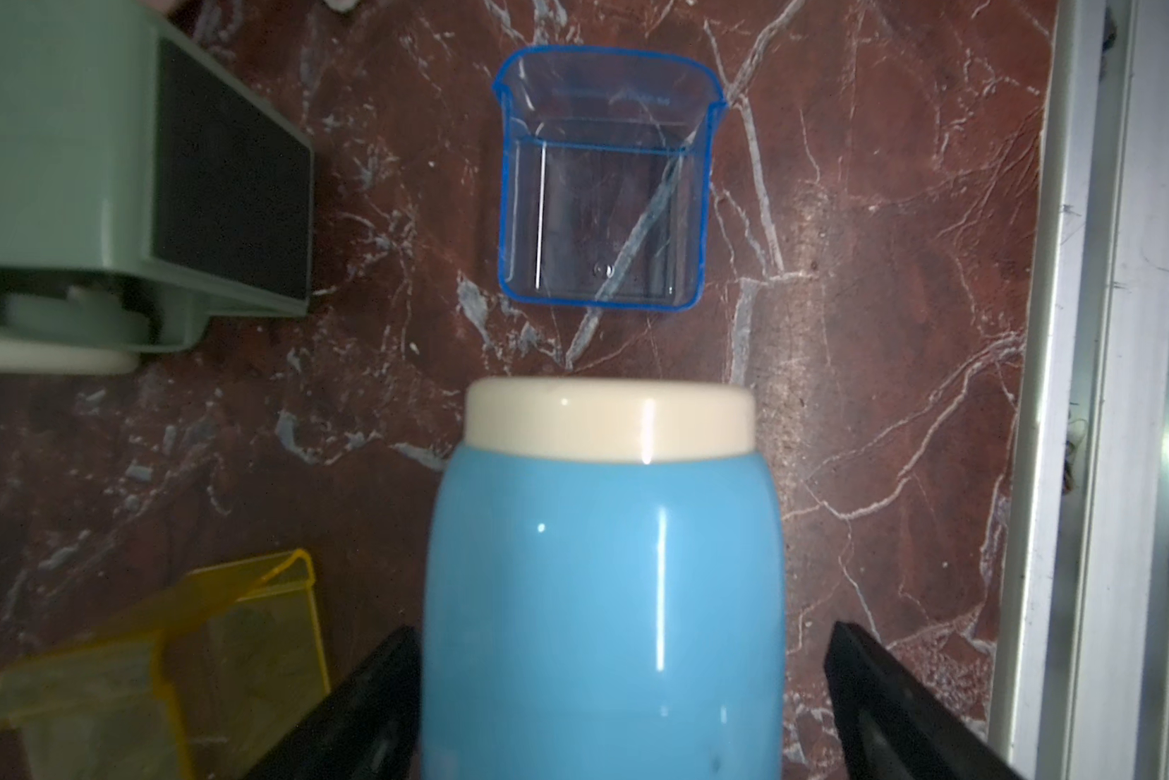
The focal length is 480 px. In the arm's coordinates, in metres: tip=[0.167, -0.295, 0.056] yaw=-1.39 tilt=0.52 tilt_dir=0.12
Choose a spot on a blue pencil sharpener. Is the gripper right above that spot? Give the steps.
Blue pencil sharpener: pixel (604, 577)
Where the gripper would land: (627, 643)
Error right in the image ≈ -0.004 m
Error up in the image ≈ 0.026 m
Image right, in the arm's axes = (cos(yaw), sin(yaw)) = (cos(-1.39), sin(-1.39)) = (0.180, -0.984)
Image up, in the arm's axes = (-sin(yaw), cos(yaw)) = (0.984, 0.180)
Move = error right × image right + error up × image up = -0.004 × (0.180, -0.984) + 0.026 × (0.984, 0.180) = (0.025, 0.009) m
Goal = tip + move = (0.167, -0.295) + (0.025, 0.009) = (0.192, -0.286) m
Length of the move = √(0.025² + 0.009²) = 0.027 m
Lined up (within 0.02 m)? 0.027 ≥ 0.02, so no
